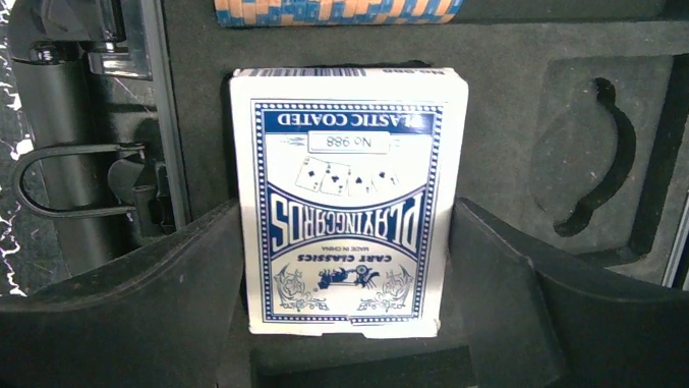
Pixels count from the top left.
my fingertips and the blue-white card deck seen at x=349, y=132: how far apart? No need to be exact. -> 4 cm
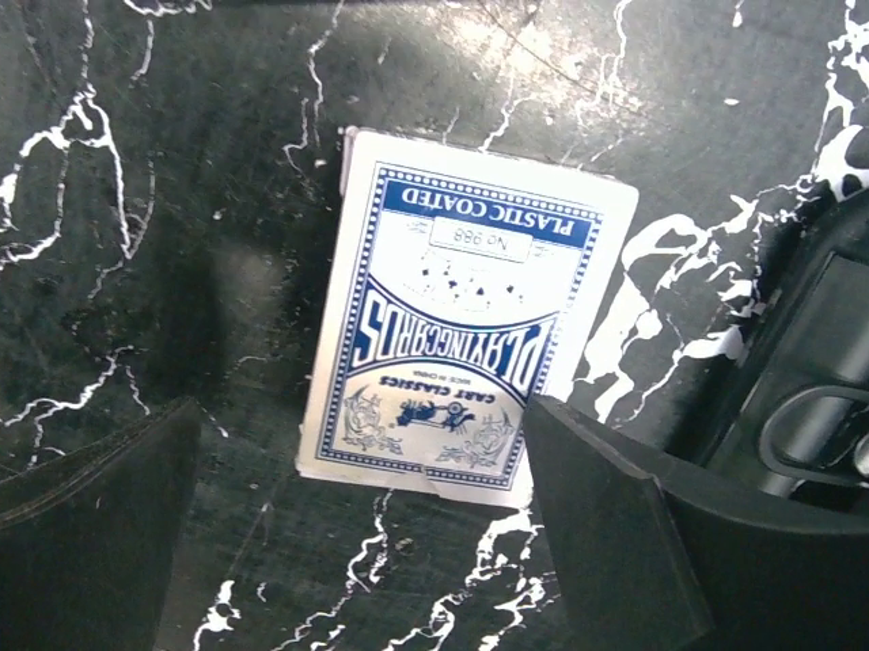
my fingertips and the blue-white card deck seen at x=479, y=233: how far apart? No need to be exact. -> 5 cm
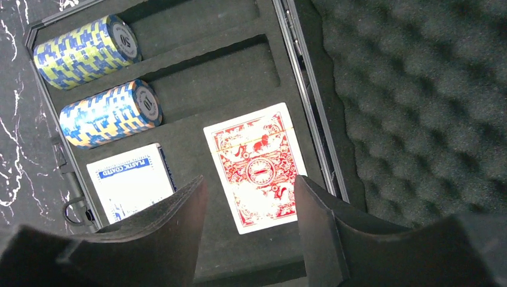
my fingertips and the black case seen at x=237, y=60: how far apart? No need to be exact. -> 11 cm
